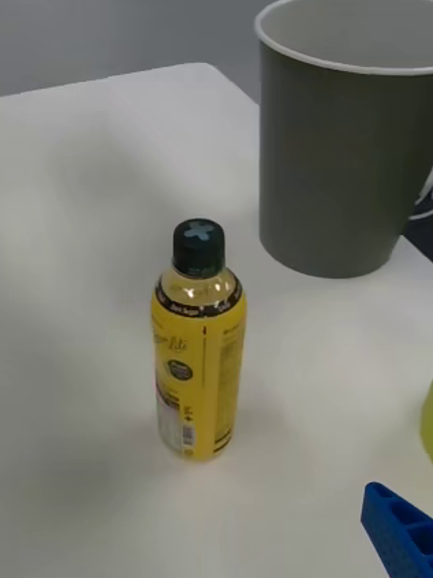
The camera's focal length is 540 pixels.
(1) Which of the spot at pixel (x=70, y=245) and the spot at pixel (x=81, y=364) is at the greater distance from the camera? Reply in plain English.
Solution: Of the two, the spot at pixel (x=70, y=245) and the spot at pixel (x=81, y=364), the farther is the spot at pixel (x=70, y=245).
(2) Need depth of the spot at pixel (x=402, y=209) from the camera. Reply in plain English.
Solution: The estimated depth of the spot at pixel (x=402, y=209) from the camera is 56.0 cm.
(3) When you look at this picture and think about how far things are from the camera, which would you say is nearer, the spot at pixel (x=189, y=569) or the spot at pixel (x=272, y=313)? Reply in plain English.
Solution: Out of the spot at pixel (x=189, y=569) and the spot at pixel (x=272, y=313), closest to the camera is the spot at pixel (x=189, y=569).
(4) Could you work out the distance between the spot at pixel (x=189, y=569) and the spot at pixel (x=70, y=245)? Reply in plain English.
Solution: Straight-line distance, the spot at pixel (x=189, y=569) to the spot at pixel (x=70, y=245): 40.3 cm.
